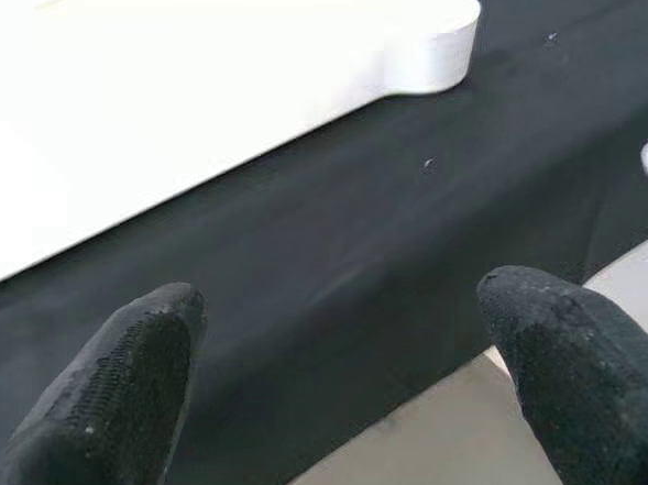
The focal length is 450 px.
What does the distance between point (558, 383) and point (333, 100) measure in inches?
7.21

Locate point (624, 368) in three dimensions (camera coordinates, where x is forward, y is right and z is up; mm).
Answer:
(63, 42, -18)

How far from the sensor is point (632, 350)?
0.213ft

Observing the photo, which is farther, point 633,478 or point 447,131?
point 447,131

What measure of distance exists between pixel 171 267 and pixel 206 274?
1.6cm

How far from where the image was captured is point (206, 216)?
199mm

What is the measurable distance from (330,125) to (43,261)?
0.148 meters

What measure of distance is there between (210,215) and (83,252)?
0.056m

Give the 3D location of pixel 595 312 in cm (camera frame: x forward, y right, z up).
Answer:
(7.3, 4.4, -1.1)

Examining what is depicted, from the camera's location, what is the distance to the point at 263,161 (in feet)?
0.719

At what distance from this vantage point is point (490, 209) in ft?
0.666

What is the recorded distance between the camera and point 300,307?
176 millimetres

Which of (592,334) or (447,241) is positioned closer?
(592,334)

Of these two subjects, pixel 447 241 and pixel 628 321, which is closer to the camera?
pixel 628 321

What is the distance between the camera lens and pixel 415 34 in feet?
0.746

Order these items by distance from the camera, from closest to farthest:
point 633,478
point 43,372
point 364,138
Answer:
point 633,478 → point 43,372 → point 364,138

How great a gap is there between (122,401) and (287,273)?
0.380ft

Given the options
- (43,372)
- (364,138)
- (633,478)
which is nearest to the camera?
(633,478)

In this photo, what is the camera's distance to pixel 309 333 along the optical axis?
17.8 centimetres

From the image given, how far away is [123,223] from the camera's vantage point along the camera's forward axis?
19.8 cm

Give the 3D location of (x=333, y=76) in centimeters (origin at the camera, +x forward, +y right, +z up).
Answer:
(22.1, 0.5, 8.2)

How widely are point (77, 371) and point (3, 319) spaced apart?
0.445 ft

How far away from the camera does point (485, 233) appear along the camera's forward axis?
0.205 metres
